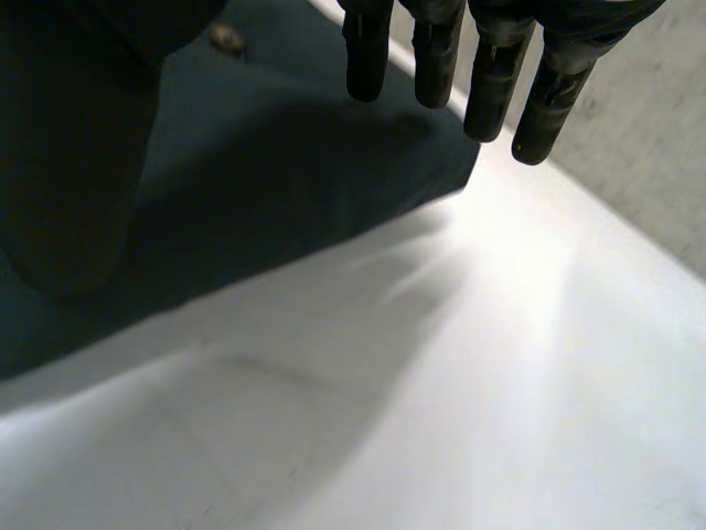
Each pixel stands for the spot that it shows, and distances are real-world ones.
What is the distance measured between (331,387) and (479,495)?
2.63 inches

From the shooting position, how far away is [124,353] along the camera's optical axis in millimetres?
135

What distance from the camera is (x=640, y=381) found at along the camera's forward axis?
26.5 centimetres

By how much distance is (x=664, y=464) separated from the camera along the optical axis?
21.9 cm

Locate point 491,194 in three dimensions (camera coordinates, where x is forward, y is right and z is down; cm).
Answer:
(36.4, 11.9, -5.6)

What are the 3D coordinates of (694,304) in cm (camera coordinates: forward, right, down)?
(42.2, 33.9, 4.2)

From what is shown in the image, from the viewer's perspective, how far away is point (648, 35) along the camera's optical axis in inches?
17.95

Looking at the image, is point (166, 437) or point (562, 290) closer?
point (166, 437)

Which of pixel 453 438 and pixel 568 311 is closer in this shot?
pixel 453 438

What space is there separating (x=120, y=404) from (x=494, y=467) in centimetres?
13.7

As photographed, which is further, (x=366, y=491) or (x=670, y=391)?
(x=670, y=391)

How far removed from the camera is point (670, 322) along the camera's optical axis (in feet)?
1.17

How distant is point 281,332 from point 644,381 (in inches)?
9.34

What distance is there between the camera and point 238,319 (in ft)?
0.54

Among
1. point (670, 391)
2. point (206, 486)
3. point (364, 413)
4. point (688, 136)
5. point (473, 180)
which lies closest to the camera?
point (206, 486)

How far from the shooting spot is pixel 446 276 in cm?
24.7

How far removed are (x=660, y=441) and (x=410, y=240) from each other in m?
0.17

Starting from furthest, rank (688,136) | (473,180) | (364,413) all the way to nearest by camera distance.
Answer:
1. (688,136)
2. (473,180)
3. (364,413)

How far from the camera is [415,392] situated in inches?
7.00

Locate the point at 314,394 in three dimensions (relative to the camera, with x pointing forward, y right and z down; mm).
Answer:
(156, -12, 48)

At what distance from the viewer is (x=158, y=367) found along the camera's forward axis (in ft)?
0.45

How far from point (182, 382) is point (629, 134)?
0.55 metres

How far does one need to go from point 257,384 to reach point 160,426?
33mm
